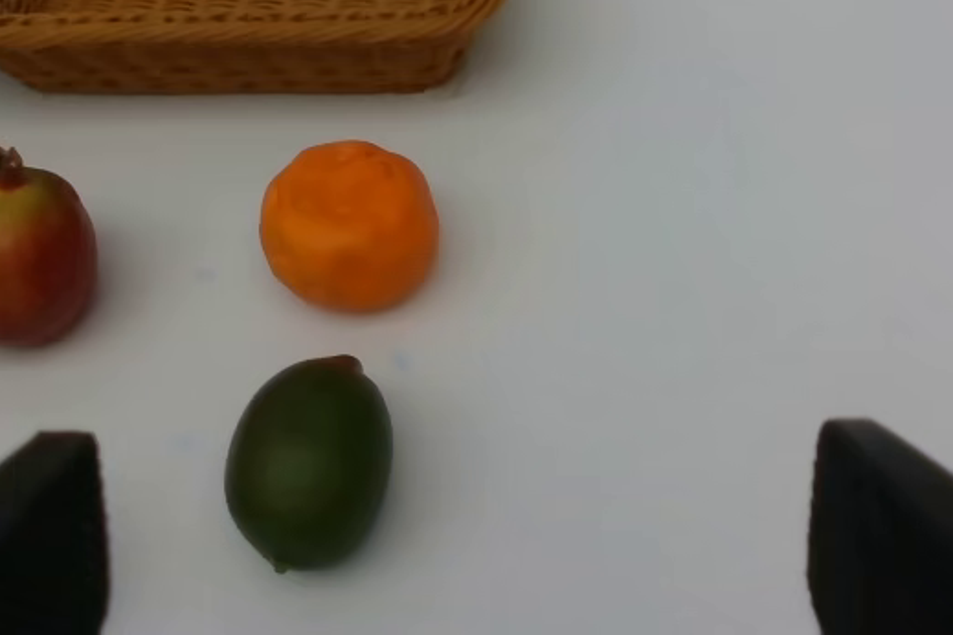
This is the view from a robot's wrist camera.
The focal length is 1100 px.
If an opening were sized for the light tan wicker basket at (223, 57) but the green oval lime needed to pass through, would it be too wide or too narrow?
too wide
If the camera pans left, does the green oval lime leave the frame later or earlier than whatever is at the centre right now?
later
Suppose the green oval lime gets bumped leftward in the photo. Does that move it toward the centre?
no
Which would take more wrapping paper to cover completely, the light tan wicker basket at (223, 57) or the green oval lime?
the light tan wicker basket
